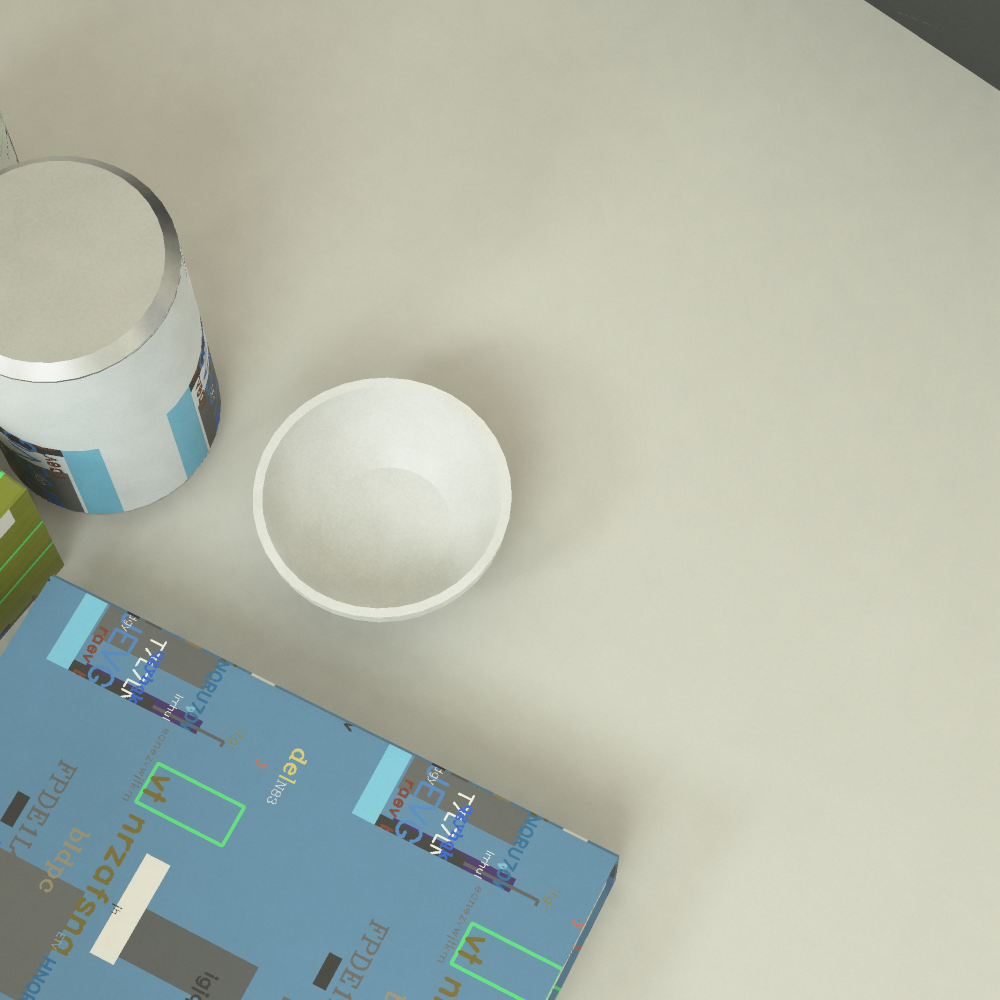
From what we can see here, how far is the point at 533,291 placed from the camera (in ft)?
2.701

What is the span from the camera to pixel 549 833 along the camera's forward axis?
71.9cm

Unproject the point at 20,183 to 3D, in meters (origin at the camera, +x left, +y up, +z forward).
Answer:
(0.141, 0.093, 0.715)

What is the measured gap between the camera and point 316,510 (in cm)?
78.8

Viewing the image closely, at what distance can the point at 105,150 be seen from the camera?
0.845 metres

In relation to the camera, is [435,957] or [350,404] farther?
[350,404]

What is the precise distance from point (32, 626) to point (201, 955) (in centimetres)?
11.6

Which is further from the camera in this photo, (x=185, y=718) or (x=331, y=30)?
(x=331, y=30)

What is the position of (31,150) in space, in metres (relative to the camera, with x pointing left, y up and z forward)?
(0.163, 0.121, 0.845)

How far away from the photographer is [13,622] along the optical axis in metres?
0.778

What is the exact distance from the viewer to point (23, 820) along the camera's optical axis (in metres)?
0.722

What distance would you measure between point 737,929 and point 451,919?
92 millimetres

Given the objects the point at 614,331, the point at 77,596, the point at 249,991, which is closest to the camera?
the point at 249,991

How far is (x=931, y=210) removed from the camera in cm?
83.4

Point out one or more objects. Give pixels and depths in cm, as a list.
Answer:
- can (98, 340): 69.5 cm

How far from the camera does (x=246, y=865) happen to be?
0.716 metres

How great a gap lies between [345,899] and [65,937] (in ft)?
0.269

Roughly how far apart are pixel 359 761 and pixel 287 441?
110 millimetres
